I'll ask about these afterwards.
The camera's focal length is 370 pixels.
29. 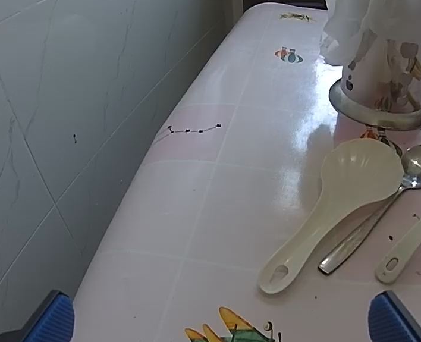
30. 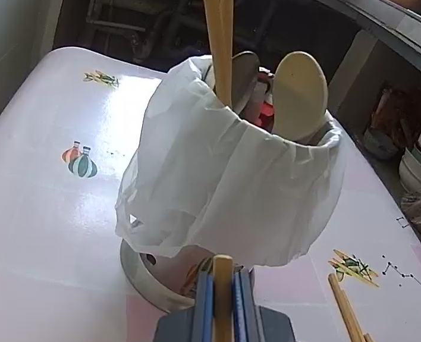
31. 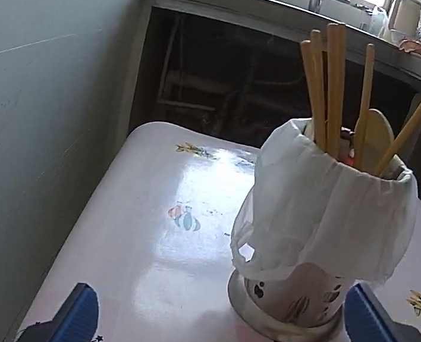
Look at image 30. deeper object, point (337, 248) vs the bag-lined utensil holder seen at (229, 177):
point (337, 248)
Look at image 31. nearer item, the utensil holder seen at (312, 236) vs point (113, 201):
the utensil holder seen at (312, 236)
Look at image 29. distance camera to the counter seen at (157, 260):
23.4 centimetres
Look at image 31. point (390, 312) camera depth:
34.6 centimetres
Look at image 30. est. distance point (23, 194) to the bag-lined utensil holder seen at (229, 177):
21.2 centimetres
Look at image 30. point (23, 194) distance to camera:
29.8 centimetres
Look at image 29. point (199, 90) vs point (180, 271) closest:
point (180, 271)
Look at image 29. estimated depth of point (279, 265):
22.1 centimetres
